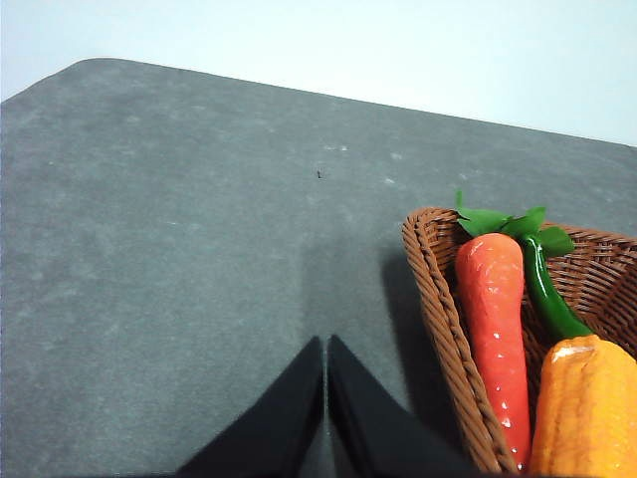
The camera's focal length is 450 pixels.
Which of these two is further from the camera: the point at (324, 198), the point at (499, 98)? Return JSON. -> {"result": "point at (499, 98)"}
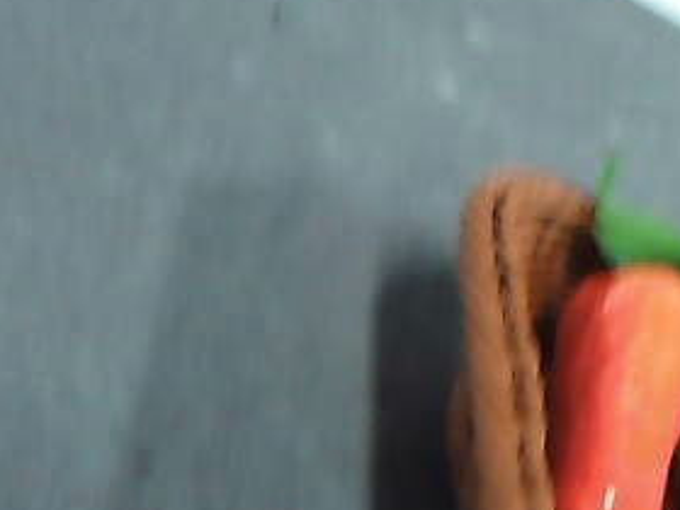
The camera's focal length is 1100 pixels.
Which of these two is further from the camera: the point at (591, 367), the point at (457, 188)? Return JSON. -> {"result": "point at (457, 188)"}
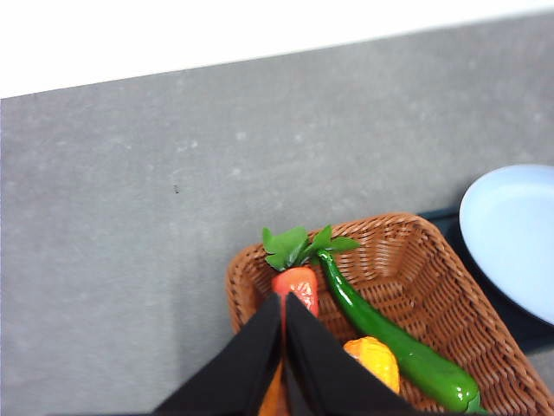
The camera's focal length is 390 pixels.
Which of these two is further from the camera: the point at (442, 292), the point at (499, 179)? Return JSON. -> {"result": "point at (499, 179)"}
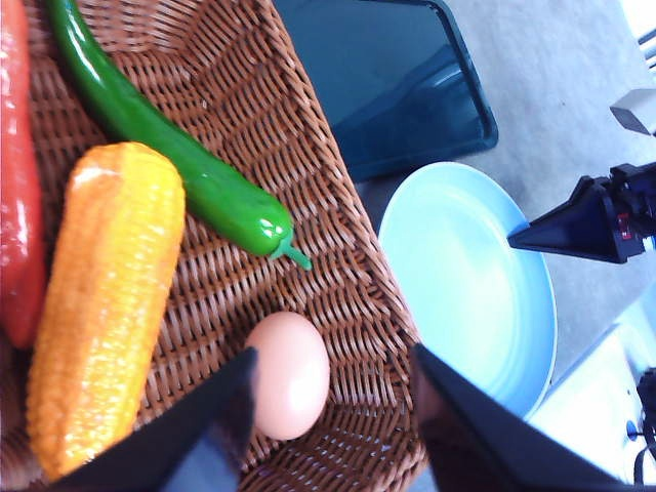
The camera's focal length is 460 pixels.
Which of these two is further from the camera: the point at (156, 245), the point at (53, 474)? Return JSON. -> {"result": "point at (156, 245)"}
